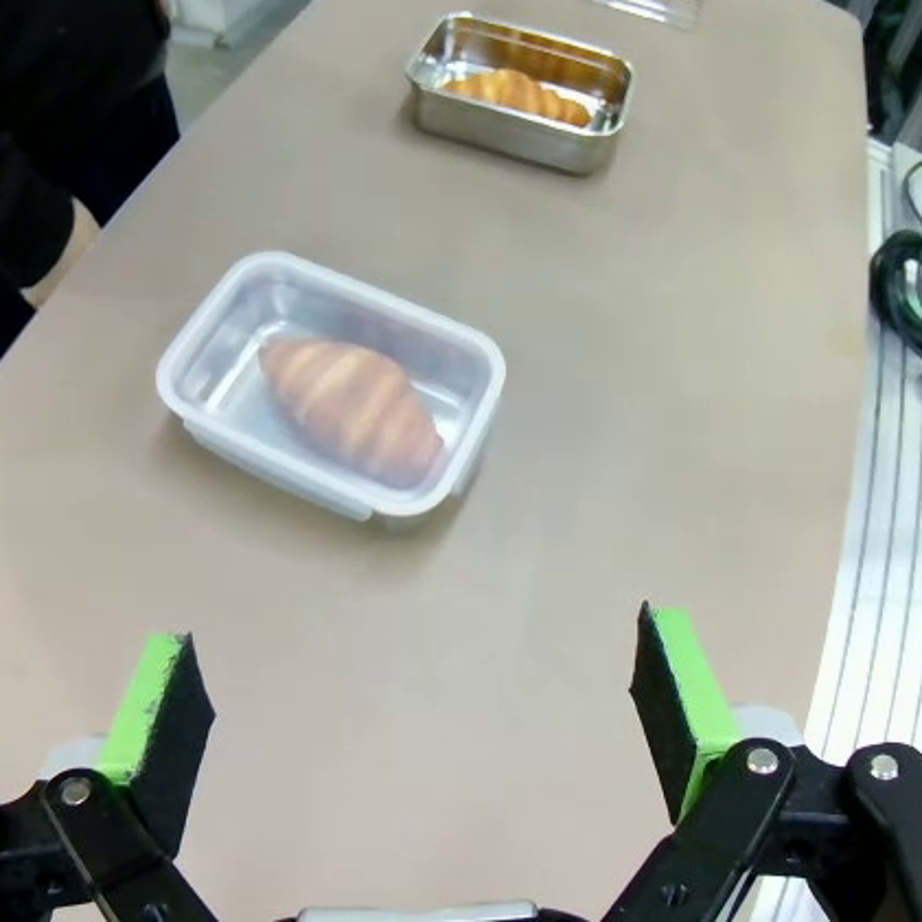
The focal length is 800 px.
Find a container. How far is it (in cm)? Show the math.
Location: (277, 296)
Edges: (185, 328), (480, 452)
Size in the image = √((480 - 185)² + (452 - 328)²) = 320 px
Physical size ≈ 19.8 cm
Distance from the camera = focal length · physical size / size in the image = 800 · 19.8 / 320 = 49.5 cm
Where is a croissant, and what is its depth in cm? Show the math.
Location: (349, 397)
Edges: (323, 452), (375, 353)
Size in the image = √((375 - 323)² + (452 - 353)²) = 112 px
Physical size ≈ 7.0 cm
Distance from the camera = focal length · physical size / size in the image = 800 · 7.0 / 112 = 50.0 cm
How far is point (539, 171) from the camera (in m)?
0.643
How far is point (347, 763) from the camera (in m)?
0.409
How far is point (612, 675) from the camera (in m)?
0.439
